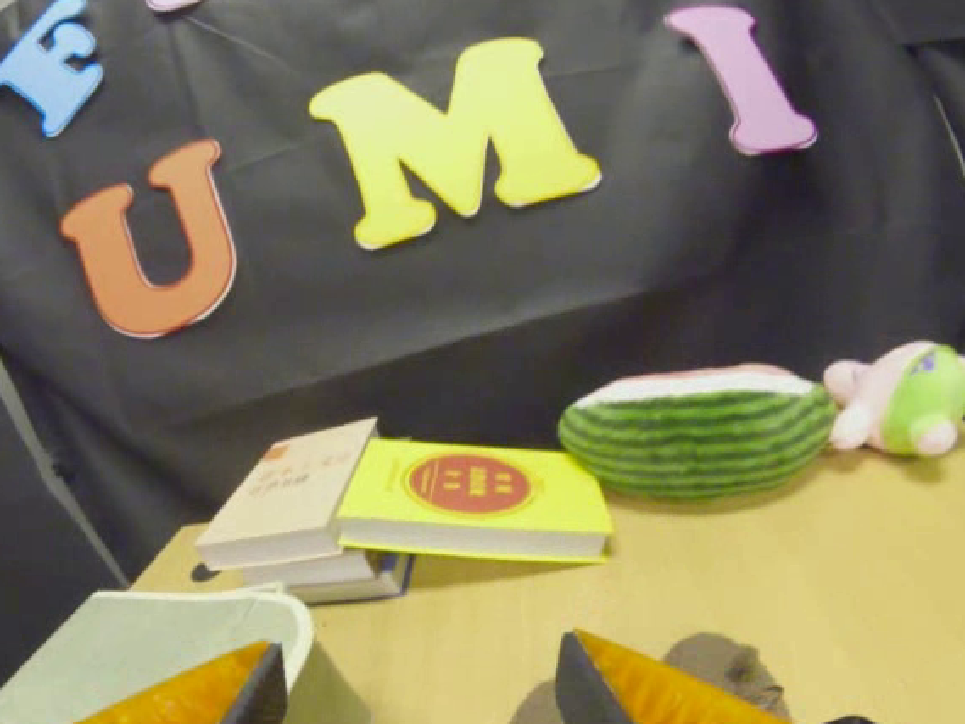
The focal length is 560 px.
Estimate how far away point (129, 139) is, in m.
0.744
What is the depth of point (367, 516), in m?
0.534
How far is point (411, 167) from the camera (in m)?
0.722
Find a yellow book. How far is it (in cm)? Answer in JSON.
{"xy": [477, 501], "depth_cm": 56.4}
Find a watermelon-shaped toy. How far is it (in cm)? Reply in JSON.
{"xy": [704, 433], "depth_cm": 49.7}
